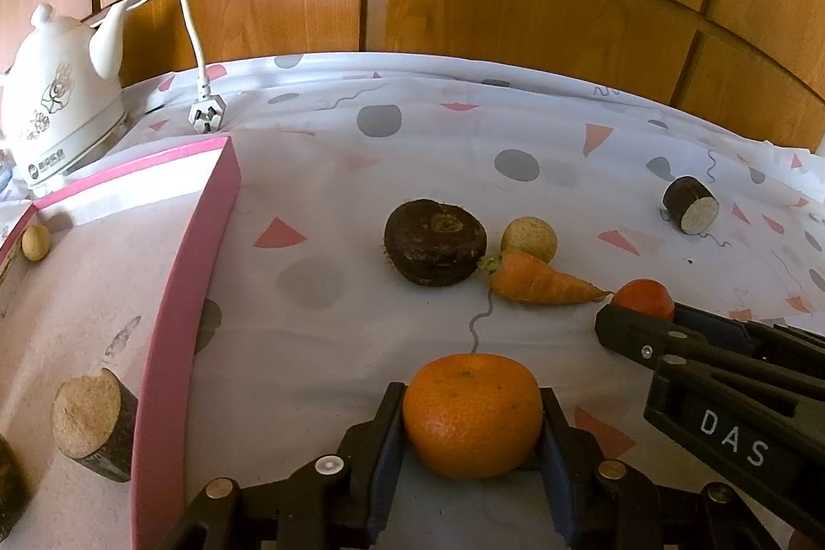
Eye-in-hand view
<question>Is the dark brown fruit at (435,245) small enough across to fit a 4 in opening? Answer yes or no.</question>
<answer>Yes.</answer>
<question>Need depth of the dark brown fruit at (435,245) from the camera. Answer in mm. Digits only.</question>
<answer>148</answer>
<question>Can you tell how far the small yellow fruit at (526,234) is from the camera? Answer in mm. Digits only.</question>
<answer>164</answer>
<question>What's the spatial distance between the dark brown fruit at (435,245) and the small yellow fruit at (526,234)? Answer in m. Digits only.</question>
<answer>0.043</answer>
